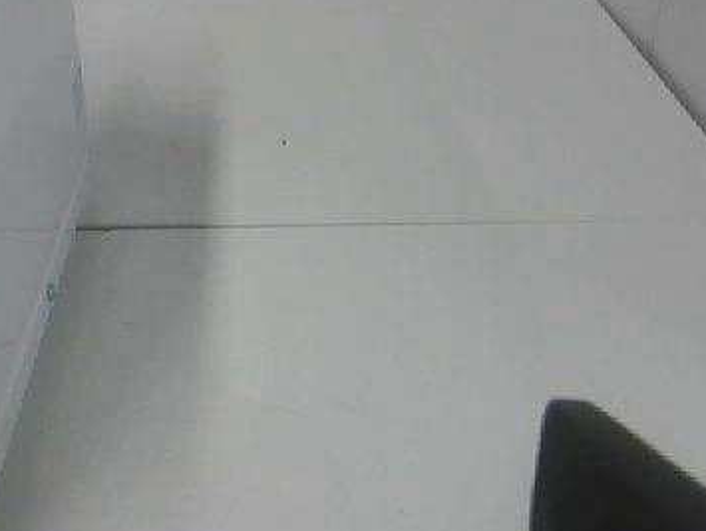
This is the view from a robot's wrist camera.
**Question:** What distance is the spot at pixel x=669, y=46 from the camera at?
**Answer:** approx. 0.708 metres

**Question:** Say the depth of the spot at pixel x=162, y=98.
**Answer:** approx. 0.672 metres

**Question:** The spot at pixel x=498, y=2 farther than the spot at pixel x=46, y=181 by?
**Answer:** approx. 0.385 metres

